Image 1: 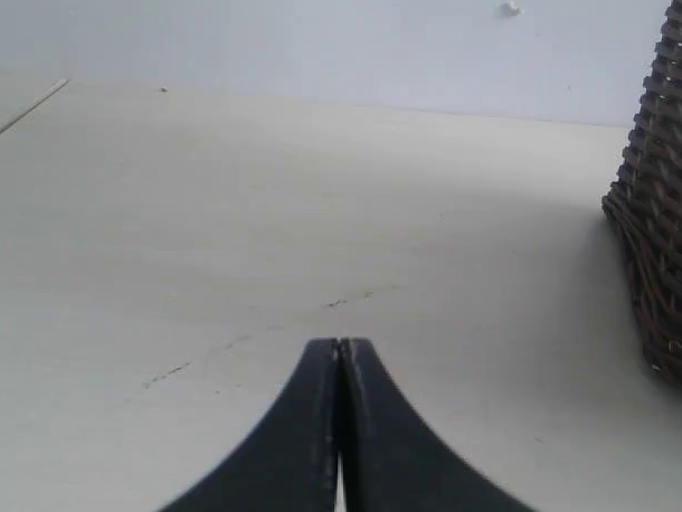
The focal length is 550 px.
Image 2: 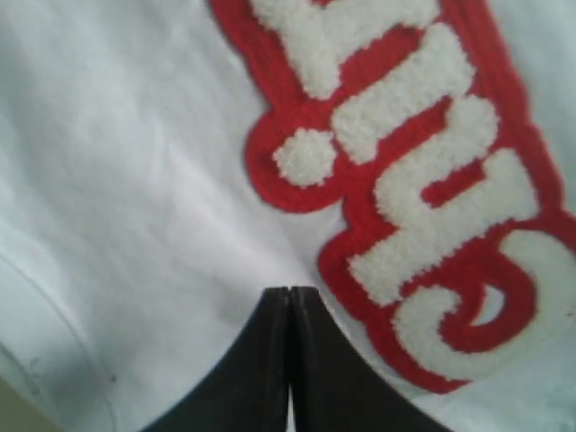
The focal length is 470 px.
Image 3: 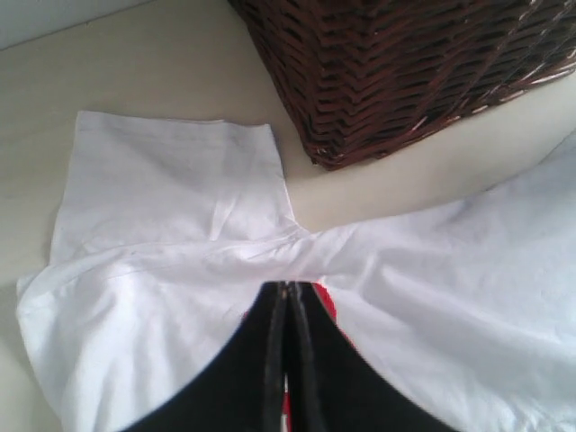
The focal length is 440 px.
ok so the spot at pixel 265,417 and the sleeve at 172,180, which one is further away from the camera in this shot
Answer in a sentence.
Of the spot at pixel 265,417 and the sleeve at 172,180, the more distant from the viewpoint is the sleeve at 172,180.
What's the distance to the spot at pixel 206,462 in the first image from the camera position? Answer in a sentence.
From the look of it, the spot at pixel 206,462 in the first image is 257 mm from the camera.
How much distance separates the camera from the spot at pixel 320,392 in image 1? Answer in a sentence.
The distance between the lens and the spot at pixel 320,392 in image 1 is 92 mm.
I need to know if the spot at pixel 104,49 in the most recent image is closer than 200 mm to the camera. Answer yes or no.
No
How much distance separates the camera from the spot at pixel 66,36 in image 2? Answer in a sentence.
From the look of it, the spot at pixel 66,36 in image 2 is 137 mm from the camera.
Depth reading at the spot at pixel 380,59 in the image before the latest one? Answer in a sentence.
From where the picture was taken, the spot at pixel 380,59 in the image before the latest one is about 150 mm away.
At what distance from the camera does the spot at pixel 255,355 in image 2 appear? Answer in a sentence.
Along the camera's viewing axis, the spot at pixel 255,355 in image 2 is 84 mm out.
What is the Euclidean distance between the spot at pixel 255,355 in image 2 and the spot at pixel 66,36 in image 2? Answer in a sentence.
From the spot at pixel 255,355 in image 2 to the spot at pixel 66,36 in image 2 it is 111 mm.
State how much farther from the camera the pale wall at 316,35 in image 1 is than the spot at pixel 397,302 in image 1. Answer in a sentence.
The camera's distance to the pale wall at 316,35 in image 1 is greater than its distance to the spot at pixel 397,302 in image 1 by 232 mm.
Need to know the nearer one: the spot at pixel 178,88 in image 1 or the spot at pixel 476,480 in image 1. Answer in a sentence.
Between the spot at pixel 178,88 in image 1 and the spot at pixel 476,480 in image 1, the one that comes first in depth is the spot at pixel 476,480 in image 1.
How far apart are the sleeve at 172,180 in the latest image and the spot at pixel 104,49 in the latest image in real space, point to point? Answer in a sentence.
The actual distance between the sleeve at 172,180 in the latest image and the spot at pixel 104,49 in the latest image is close to 157 mm.
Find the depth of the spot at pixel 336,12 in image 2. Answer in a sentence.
The spot at pixel 336,12 in image 2 has a depth from the camera of 143 mm.
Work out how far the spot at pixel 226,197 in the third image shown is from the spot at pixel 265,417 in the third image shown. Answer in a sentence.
Measured in 3D, the distance from the spot at pixel 226,197 in the third image shown to the spot at pixel 265,417 in the third image shown is 289 mm.
